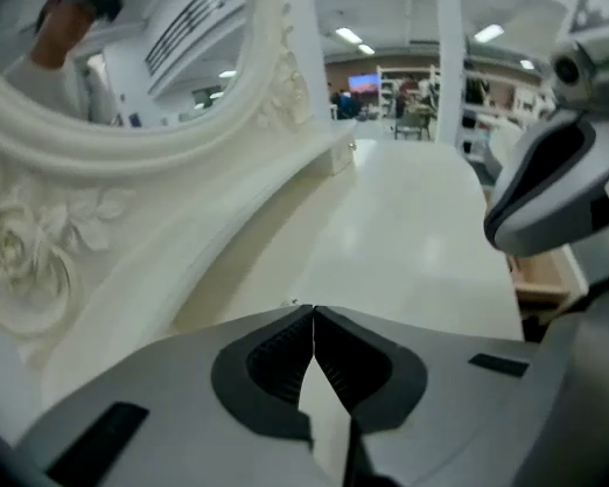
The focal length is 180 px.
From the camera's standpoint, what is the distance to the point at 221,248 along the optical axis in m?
0.156

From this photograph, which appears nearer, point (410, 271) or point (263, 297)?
point (410, 271)

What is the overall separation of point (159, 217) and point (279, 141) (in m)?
0.279

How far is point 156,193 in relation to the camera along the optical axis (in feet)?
0.573

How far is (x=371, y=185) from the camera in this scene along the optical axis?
31.9cm

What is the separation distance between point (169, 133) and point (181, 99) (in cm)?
7.9

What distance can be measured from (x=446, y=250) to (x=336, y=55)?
5671mm

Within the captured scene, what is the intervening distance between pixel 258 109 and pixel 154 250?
0.946ft

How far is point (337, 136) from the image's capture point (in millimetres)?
316

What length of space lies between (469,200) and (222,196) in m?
0.392

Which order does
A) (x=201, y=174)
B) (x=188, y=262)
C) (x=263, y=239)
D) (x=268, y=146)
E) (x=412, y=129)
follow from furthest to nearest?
(x=412, y=129), (x=268, y=146), (x=263, y=239), (x=201, y=174), (x=188, y=262)

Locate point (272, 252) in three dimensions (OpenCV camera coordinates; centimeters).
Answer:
(-4.6, 1.4, 25.2)

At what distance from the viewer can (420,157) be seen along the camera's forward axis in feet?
1.203

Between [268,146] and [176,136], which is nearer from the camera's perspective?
[176,136]

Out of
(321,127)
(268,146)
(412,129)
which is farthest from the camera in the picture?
(412,129)

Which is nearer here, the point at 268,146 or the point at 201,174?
the point at 201,174

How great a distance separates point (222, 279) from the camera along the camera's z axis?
0.237 meters

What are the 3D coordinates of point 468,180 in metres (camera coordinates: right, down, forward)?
(0.336, -0.118, 0.263)

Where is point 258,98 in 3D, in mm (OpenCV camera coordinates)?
(-87, -258, 249)

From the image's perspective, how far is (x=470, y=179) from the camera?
0.263 metres

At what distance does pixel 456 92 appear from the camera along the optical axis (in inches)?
45.36

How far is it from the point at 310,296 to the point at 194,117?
292 mm

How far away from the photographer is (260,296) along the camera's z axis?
0.685ft
